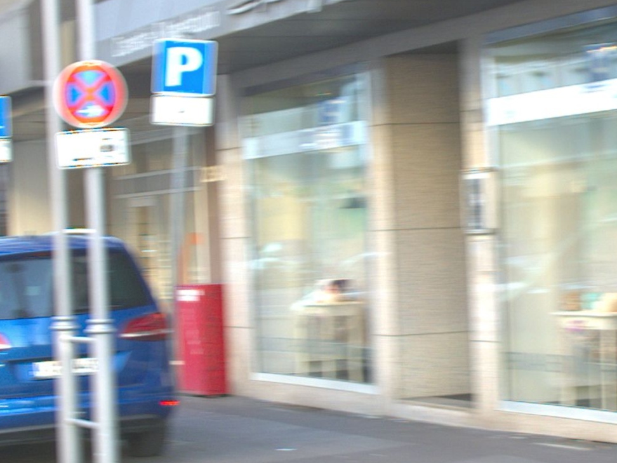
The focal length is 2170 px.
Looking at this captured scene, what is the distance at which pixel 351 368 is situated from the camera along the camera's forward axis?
2126cm

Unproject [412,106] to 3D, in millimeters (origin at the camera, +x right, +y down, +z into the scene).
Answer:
(854, -1024, 17952)

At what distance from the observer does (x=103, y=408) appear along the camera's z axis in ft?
50.5

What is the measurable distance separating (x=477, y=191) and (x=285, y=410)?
8.63 feet

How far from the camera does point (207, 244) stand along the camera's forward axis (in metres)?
27.3

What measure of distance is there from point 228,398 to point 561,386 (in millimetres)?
5154

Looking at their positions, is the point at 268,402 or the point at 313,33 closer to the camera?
the point at 313,33

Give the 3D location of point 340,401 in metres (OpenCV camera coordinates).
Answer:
(0.28, 1.51, 19.42)

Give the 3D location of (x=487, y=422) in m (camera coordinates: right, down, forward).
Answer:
(1.37, 1.45, 16.60)

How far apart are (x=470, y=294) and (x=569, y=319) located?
1848 millimetres

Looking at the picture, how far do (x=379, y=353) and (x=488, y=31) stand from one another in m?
5.97

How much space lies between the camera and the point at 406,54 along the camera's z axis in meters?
17.9

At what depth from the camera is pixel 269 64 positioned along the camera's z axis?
20.7 meters

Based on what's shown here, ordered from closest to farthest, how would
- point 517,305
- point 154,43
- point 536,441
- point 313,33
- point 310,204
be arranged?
1. point 536,441
2. point 517,305
3. point 313,33
4. point 154,43
5. point 310,204

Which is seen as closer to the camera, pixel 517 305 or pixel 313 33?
pixel 517 305

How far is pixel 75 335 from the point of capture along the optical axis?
15305 mm

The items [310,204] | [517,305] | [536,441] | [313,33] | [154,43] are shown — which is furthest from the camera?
[310,204]

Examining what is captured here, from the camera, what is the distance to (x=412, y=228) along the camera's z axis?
706 inches

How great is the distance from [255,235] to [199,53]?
455cm

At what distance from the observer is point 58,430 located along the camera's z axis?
15.4 meters

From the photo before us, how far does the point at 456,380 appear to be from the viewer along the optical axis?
1804cm

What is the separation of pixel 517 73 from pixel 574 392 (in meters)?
2.41

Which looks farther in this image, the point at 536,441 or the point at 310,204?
the point at 310,204
